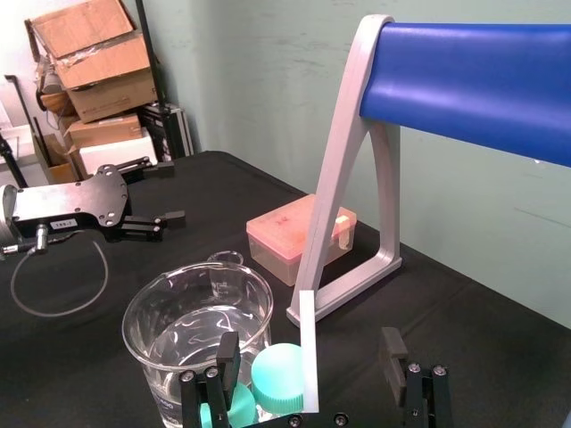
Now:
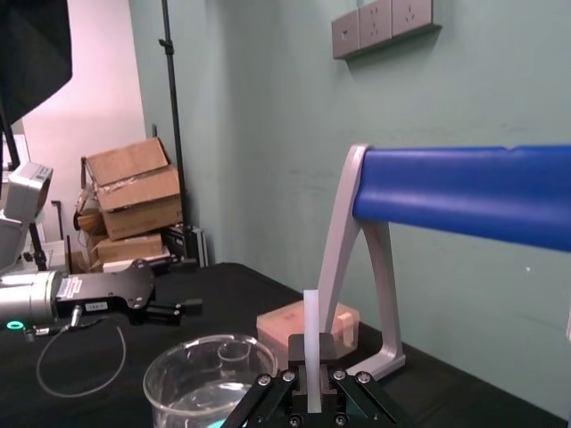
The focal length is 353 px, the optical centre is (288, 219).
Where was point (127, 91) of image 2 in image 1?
out of view
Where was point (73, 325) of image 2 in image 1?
[40, 247]
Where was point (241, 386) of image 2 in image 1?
[233, 309]
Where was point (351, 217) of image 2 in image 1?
[357, 117]
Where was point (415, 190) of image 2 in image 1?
[445, 86]
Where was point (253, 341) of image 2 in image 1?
[245, 269]
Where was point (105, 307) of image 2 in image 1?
[74, 224]
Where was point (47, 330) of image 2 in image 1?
[16, 247]
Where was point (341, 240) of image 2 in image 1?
[344, 146]
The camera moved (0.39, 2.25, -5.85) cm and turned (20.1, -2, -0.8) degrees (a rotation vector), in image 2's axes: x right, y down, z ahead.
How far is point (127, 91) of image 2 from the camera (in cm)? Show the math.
In image 1: out of view, so can't triangulate
Estimated depth ≈ 238.9 cm
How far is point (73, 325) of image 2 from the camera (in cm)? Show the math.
In image 1: (40, 247)
Lens distortion: small
Corrected for the turn = (40, 247) rotated by (-20.1, 2, 0.8) degrees = (35, 375)
Disparity in y = 375 − 325 = 50 px
Pixels from centre = 375 − 219 = 156 px
Depth = (focal length × move down − pixels from centre × move ahead) / disparity = (353 × 2.25 − 156 × (-5.85)) / 50 = (794.25 − (-912.6)) / 50 = 1706.85 / 50 = 34.1 cm
